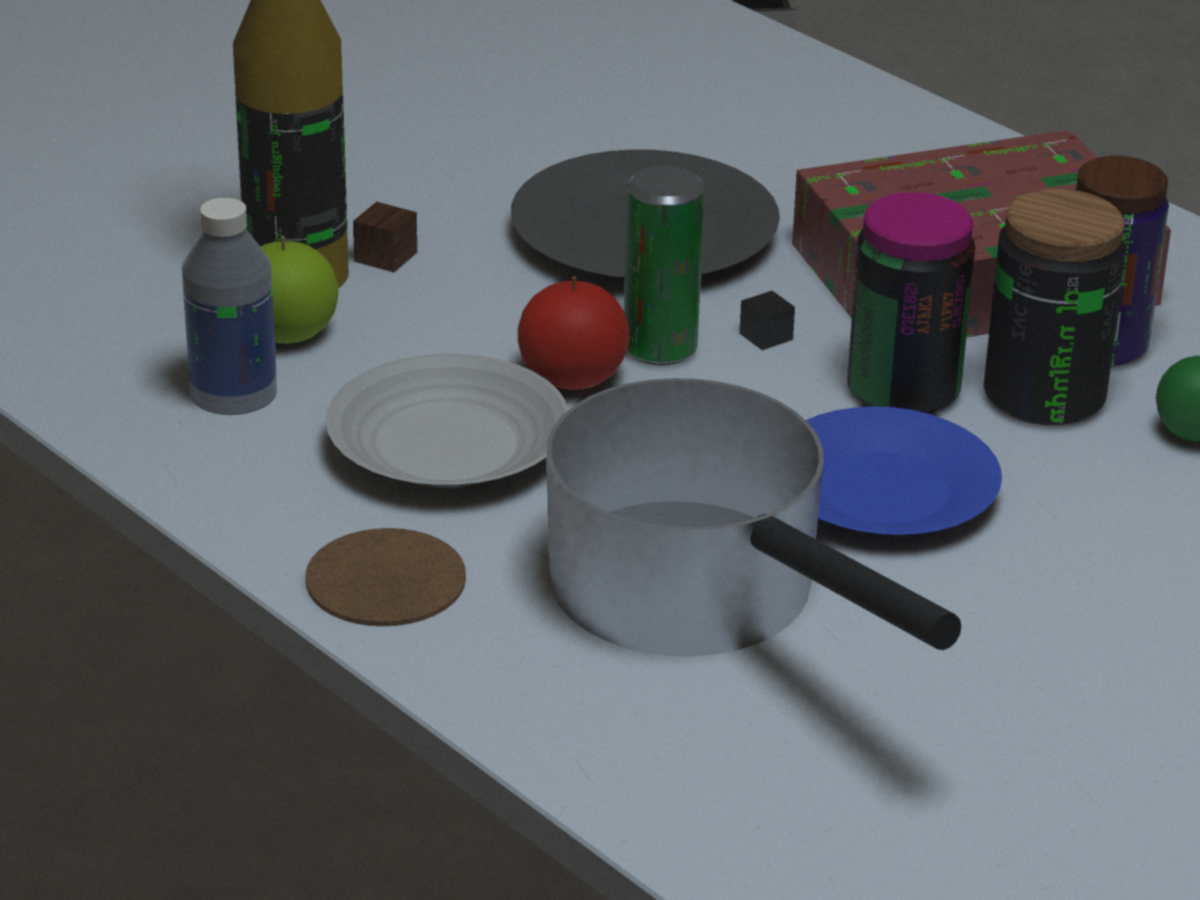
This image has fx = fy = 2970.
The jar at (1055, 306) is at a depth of 2.0 metres.
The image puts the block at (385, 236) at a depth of 2.2 metres.
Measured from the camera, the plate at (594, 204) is 2.3 metres away.
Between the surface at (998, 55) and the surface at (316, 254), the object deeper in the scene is the surface at (998, 55).
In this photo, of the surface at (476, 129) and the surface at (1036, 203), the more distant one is the surface at (476, 129).
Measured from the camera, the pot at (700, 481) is 1.9 metres away.
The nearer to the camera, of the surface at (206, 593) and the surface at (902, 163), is the surface at (206, 593).
